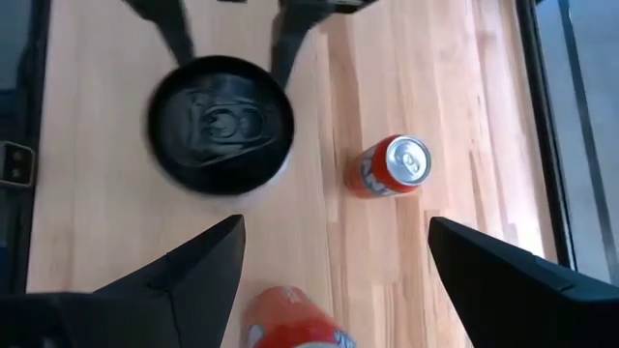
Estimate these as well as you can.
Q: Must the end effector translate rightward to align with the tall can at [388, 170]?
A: yes
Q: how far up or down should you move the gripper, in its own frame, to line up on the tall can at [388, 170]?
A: Move the gripper 55 millimeters down.
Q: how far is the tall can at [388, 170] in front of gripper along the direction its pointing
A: That'd be 212 millimeters.
